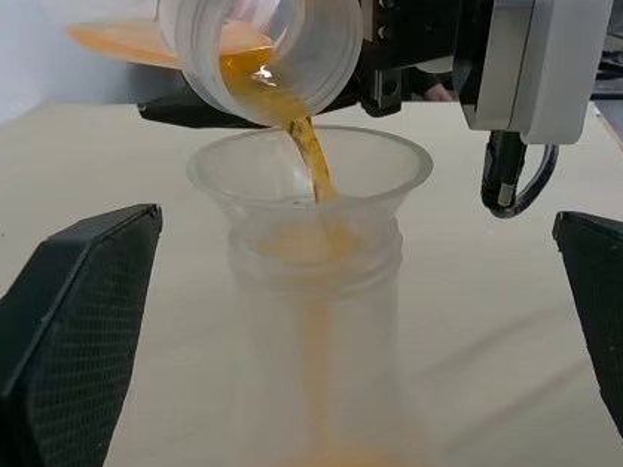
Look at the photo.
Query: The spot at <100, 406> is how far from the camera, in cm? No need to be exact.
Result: 7
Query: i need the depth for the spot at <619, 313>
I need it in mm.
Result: 81
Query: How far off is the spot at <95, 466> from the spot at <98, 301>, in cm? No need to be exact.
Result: 2
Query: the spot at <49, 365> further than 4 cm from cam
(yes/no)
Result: yes
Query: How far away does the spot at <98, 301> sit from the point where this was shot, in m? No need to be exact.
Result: 0.07
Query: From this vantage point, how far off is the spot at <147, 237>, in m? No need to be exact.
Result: 0.10
